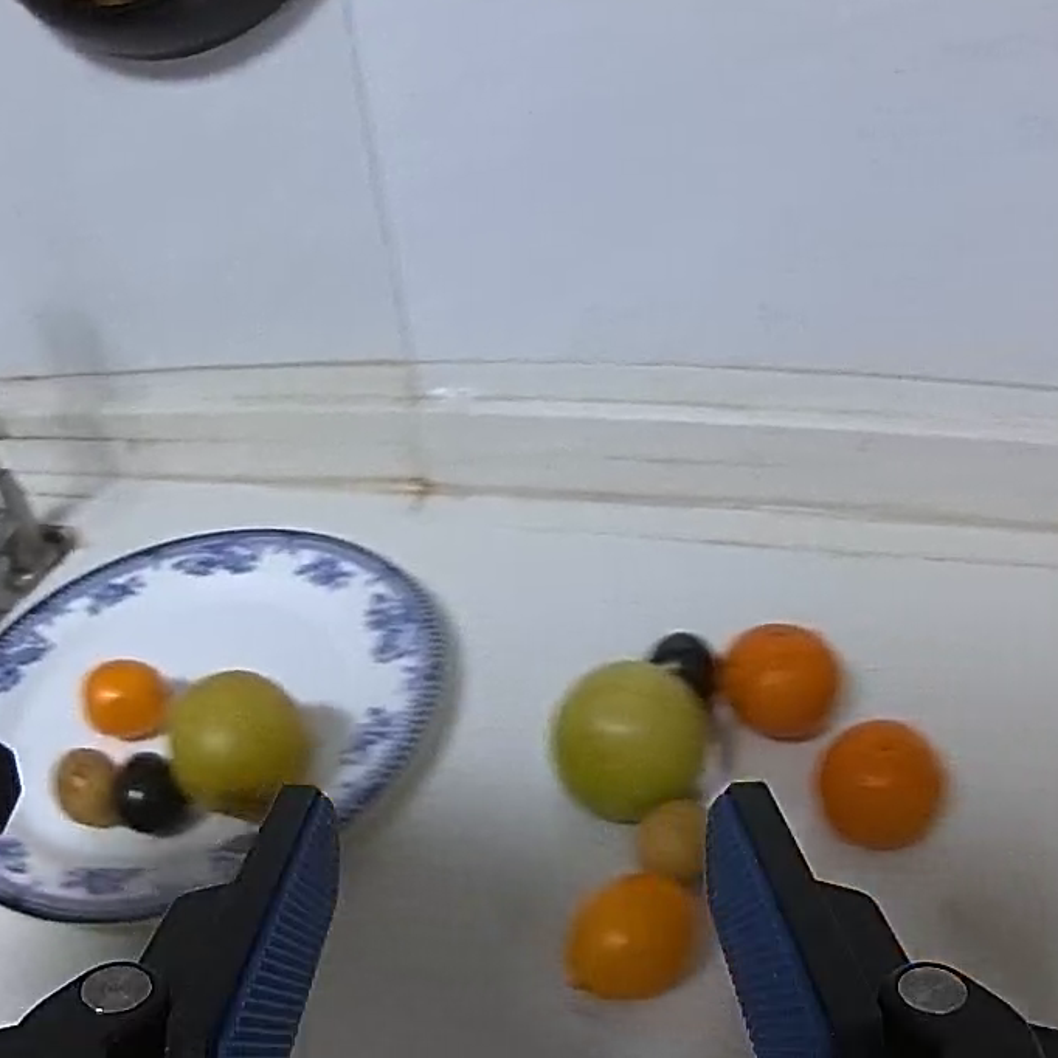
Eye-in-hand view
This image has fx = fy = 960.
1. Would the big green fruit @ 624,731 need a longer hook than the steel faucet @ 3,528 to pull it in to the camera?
no
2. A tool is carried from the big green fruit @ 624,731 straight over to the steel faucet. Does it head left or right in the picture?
left
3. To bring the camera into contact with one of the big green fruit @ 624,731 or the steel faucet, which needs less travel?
the big green fruit
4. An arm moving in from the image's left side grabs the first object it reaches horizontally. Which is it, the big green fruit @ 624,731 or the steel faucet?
the steel faucet
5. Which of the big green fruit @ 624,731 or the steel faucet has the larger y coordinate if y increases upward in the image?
the steel faucet
